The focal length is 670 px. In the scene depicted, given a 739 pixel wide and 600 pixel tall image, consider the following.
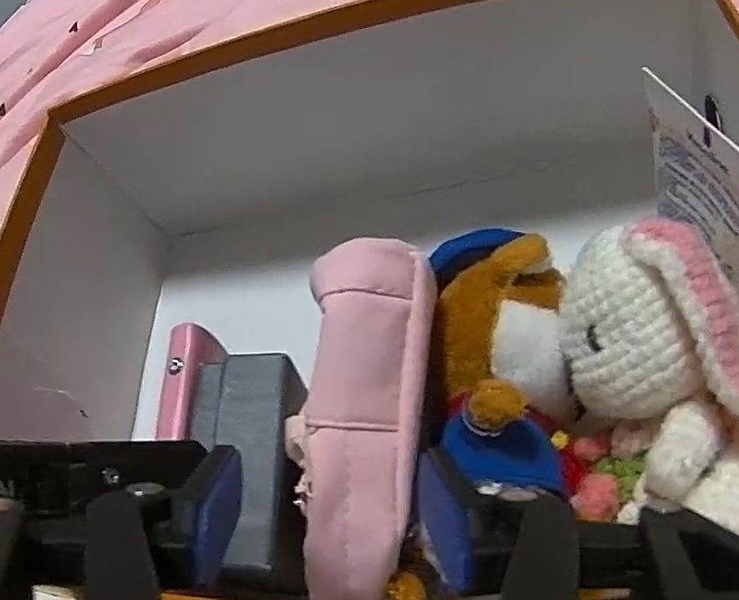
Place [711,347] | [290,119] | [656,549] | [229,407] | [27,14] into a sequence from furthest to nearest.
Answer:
[27,14], [290,119], [229,407], [711,347], [656,549]

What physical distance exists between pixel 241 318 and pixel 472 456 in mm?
174

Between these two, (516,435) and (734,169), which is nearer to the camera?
(734,169)

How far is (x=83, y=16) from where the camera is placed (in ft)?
2.026

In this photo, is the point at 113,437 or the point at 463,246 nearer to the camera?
the point at 463,246

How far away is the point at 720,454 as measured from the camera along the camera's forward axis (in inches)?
6.42

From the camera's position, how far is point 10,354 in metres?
0.258

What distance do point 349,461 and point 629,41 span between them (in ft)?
0.637

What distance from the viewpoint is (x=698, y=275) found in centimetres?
16.3

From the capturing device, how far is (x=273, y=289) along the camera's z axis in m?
0.340

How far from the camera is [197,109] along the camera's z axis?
0.974 ft

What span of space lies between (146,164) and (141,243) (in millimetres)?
49

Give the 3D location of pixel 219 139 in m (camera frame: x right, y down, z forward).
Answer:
(-0.072, -0.077, 0.314)

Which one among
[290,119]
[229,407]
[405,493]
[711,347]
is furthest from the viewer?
[290,119]

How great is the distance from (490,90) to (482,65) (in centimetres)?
1.5

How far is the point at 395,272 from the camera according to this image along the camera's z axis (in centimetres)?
20.7

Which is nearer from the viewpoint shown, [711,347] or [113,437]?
[711,347]

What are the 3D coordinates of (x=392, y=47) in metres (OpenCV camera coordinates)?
(0.010, -0.102, 0.262)

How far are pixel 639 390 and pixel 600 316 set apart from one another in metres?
0.023

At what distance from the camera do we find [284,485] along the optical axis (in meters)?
0.204

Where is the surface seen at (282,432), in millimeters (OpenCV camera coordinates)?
(-28, 43, 215)

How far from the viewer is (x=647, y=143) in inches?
11.50

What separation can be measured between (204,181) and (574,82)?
0.190 m
